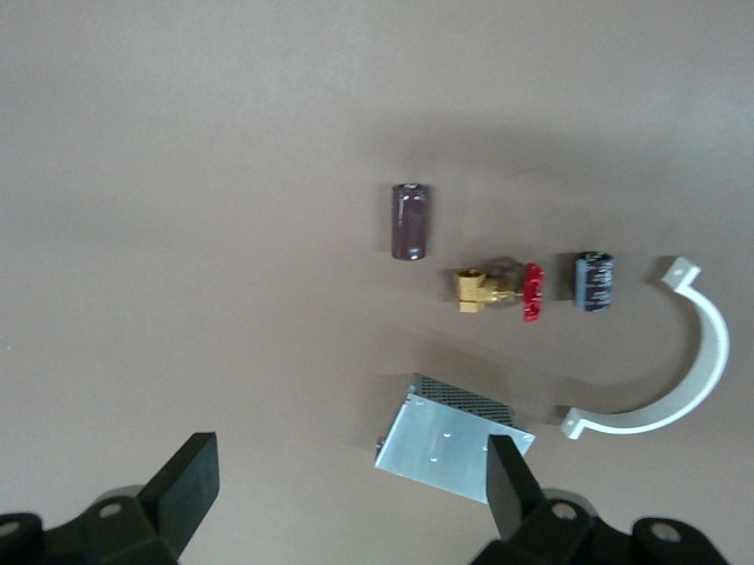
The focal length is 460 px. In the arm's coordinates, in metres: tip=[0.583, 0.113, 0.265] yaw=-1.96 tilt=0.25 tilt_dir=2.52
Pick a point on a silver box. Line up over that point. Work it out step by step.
Silver box: at (455, 438)
Where the gripper would land: (385, 258)
Offset right in the image: about 0.065 m
Offset up in the image: about -0.172 m
Image right, in the arm's axes = (cos(yaw), sin(yaw)) = (cos(-1.96), sin(-1.96)) = (-0.379, -0.925)
Image up, in the arm's axes = (-sin(yaw), cos(yaw)) = (0.925, -0.379)
Move = offset right * image right + offset up * image up = 0.065 * (-0.379, -0.925) + (-0.172) * (0.925, -0.379) = (-0.184, 0.005) m
Target = tip + move = (0.583, 0.113) + (-0.184, 0.005) = (0.399, 0.118) m
Distance to move = sqrt((-0.184)^2 + 0.005^2) = 0.184 m
Lined up before moving (within 0.02 m)? 0.184 >= 0.02, so no
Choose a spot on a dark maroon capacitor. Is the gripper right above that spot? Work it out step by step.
Dark maroon capacitor: at (410, 220)
Where the gripper would land: (385, 258)
Offset right in the image: about 0.022 m
Offset up in the image: about 0.039 m
Image right, in the arm's axes = (cos(yaw), sin(yaw)) = (cos(-1.96), sin(-1.96)) = (-0.379, -0.925)
Image up, in the arm's axes = (-sin(yaw), cos(yaw)) = (0.925, -0.379)
Move = offset right * image right + offset up * image up = 0.022 * (-0.379, -0.925) + 0.039 * (0.925, -0.379) = (0.028, -0.035) m
Target = tip + move = (0.583, 0.113) + (0.028, -0.035) = (0.611, 0.078) m
Distance to move = sqrt(0.028^2 + (-0.035)^2) = 0.045 m
Lined up (within 0.02 m)? 0.045 >= 0.02, so no
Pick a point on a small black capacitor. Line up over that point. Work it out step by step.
Small black capacitor: at (595, 283)
Where the gripper would land: (385, 258)
Offset right in the image: about 0.179 m
Offset up in the image: about -0.014 m
Image right, in the arm's axes = (cos(yaw), sin(yaw)) = (cos(-1.96), sin(-1.96)) = (-0.379, -0.925)
Image up, in the arm's axes = (-sin(yaw), cos(yaw)) = (0.925, -0.379)
Move = offset right * image right + offset up * image up = 0.179 * (-0.379, -0.925) + (-0.014) * (0.925, -0.379) = (-0.081, -0.160) m
Target = tip + move = (0.583, 0.113) + (-0.081, -0.160) = (0.502, -0.047) m
Distance to move = sqrt((-0.081)^2 + (-0.160)^2) = 0.179 m
Lined up before moving (within 0.02 m)? 0.179 >= 0.02, so no
